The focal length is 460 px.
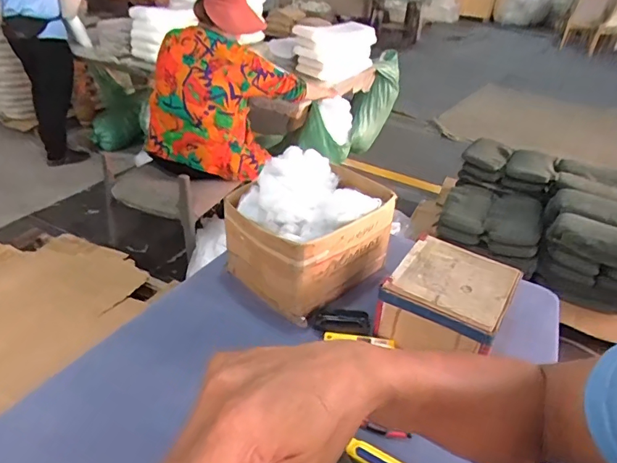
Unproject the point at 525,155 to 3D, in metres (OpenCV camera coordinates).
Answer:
(1.097, -0.386, 2.325)

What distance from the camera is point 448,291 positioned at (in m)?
0.849

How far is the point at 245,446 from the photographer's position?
204mm

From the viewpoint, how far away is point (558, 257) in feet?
6.204

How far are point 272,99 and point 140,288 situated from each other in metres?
1.036

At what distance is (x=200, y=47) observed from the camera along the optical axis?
6.326 feet

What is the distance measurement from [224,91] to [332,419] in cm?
186.3

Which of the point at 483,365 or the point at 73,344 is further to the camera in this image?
the point at 73,344

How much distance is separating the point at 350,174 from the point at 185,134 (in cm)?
115.6

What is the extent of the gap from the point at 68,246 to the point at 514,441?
220.1cm

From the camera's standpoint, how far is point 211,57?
1.922 m

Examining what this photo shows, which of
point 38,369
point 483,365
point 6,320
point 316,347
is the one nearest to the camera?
point 316,347

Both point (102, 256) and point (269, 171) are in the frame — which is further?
point (102, 256)

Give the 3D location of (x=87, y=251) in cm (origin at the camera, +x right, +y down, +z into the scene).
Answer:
(-102.7, 9.3, 213.5)

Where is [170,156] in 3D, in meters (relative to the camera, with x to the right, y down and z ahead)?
(-0.638, -0.347, 2.128)

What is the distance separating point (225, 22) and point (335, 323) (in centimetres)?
167.1

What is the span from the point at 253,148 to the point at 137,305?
0.882 m

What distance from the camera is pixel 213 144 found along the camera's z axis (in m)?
2.051

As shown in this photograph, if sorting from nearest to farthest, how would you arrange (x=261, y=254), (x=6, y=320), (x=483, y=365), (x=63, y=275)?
1. (x=483, y=365)
2. (x=261, y=254)
3. (x=6, y=320)
4. (x=63, y=275)

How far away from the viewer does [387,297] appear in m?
0.843

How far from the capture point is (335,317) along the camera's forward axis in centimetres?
93.5

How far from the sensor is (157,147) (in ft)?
7.008
